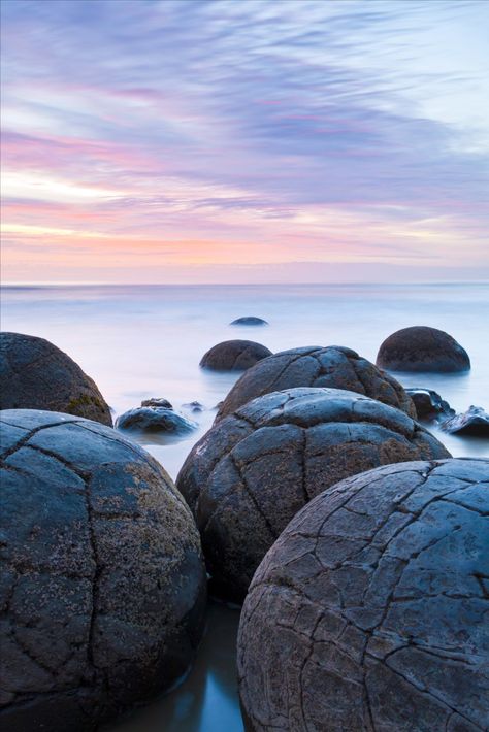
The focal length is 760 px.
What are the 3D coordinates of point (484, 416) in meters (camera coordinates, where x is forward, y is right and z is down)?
(10.81, 3.41, 0.71)

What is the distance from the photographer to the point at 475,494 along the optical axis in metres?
2.74

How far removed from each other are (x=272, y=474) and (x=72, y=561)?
1448 mm

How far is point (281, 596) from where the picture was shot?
289cm

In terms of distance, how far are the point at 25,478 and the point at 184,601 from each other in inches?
38.0

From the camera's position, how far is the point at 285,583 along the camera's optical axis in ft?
9.59

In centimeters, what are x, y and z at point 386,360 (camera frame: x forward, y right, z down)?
(1644, 307, -12)

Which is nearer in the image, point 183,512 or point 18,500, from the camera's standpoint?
point 18,500

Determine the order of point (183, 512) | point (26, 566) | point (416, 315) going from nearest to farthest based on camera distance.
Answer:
point (26, 566) → point (183, 512) → point (416, 315)

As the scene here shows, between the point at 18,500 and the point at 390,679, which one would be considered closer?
the point at 390,679

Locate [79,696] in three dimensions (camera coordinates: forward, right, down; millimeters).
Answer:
(3252, -704, 1414)

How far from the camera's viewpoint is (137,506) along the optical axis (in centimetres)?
354

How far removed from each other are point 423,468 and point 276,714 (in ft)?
3.52

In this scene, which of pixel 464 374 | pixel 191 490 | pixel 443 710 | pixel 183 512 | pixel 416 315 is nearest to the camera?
pixel 443 710

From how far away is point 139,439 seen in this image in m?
10.2

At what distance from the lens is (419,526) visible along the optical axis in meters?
2.67

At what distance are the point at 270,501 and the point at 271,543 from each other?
0.23 m

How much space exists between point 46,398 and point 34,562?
3286mm

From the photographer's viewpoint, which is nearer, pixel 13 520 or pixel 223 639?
pixel 13 520

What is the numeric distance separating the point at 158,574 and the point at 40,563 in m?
0.58

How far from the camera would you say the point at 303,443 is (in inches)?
172

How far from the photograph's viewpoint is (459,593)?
2.44 meters

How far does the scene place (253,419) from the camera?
481 centimetres
